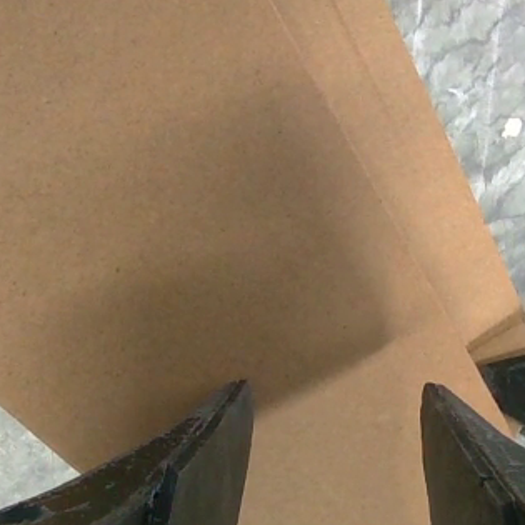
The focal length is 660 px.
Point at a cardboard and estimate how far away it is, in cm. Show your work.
Location: (92, 175)
Opposite edges: (12, 411), (304, 69)
Span in pixels = √((304 − 12)² + (411 − 69)²) = 450 px
Actual span ≈ 9.3 cm
Distance from the camera = focal length × actual span ÷ span in pixels = 660 × 9.3 ÷ 450 = 13.6 cm
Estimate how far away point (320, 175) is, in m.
0.15
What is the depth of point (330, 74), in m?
0.18
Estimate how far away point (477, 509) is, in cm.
9.4
